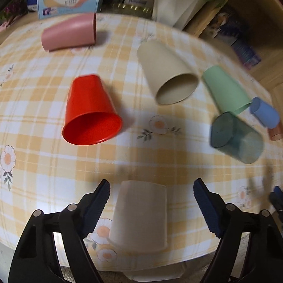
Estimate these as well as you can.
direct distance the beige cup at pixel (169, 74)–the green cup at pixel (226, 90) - 13 cm
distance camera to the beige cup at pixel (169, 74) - 15 cm
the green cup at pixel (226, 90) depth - 20 cm
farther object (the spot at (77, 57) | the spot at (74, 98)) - the spot at (77, 57)
